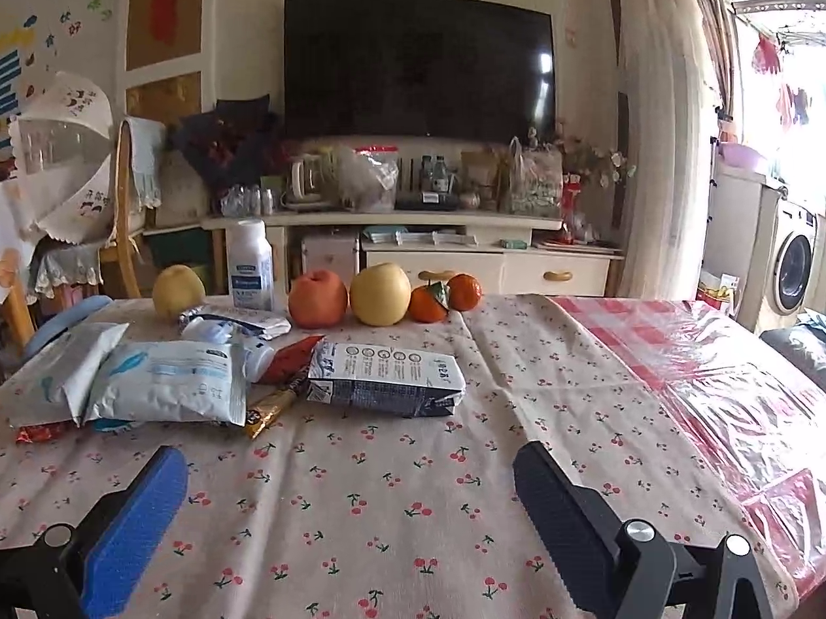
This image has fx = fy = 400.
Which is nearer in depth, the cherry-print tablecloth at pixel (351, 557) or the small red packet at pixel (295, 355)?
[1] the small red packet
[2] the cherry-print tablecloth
2

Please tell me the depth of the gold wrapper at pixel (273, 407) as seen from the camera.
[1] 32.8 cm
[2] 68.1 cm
1

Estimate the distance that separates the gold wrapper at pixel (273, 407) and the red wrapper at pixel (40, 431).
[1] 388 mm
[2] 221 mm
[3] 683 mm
2

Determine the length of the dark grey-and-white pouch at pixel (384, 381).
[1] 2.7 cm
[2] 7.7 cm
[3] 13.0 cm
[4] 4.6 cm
3

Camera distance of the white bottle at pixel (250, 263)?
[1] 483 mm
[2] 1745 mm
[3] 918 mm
1

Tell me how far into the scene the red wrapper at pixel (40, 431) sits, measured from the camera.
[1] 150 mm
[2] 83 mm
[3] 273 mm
3

